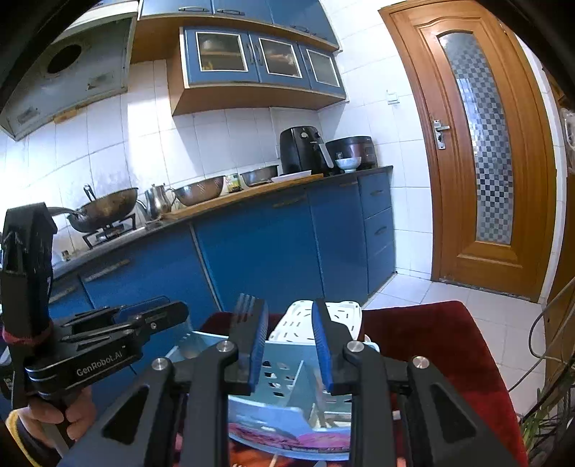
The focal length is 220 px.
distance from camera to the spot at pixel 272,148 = 1323mm
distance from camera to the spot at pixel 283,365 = 191mm
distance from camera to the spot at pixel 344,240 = 1069mm
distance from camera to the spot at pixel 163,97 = 836mm
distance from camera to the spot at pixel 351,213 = 1076mm
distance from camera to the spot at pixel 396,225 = 1416mm
